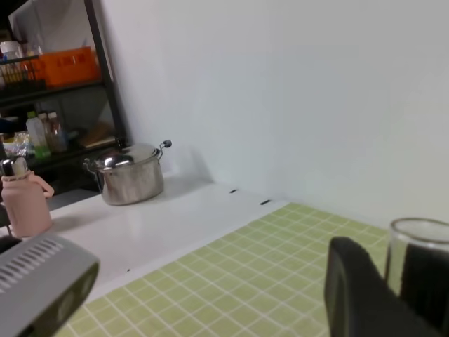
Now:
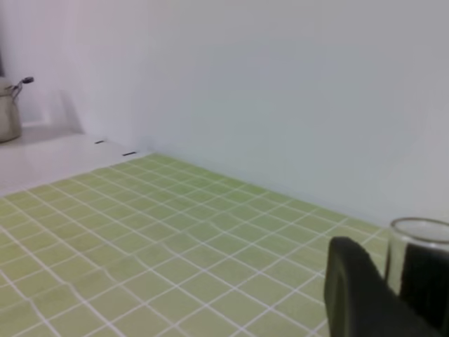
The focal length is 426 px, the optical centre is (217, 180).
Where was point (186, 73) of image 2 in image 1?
[323, 139]
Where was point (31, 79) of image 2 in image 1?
[170, 143]
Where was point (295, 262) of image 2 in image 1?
out of view
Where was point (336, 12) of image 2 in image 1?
out of view
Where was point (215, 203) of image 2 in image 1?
[370, 252]
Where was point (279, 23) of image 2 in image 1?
[418, 105]
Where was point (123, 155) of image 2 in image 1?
[261, 204]
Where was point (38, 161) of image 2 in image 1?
[195, 215]
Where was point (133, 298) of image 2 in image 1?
out of view
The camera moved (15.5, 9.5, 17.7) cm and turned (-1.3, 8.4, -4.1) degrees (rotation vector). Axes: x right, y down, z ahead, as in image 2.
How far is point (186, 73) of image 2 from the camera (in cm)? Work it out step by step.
Same point in image 1: (323, 139)
Lens distortion: small
Without the rotation = (323, 139) rotated by (1.3, -8.4, 4.1) degrees = (262, 136)
Disparity in x = 262 - 186 = 76 px
Pixels from centre = 262 - 217 = 45 px
Depth = (focal length * move right - pixels from centre * move ahead) / disparity = (426 * 15.5 - 45 * 17.7) / 76 = (6603 - 796.5) / 76 = 5806.5 / 76 = 76.4 cm
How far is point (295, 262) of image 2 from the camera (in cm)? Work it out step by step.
Same point in image 1: out of view, so can't triangulate
Estimated depth ~ 47.9 cm
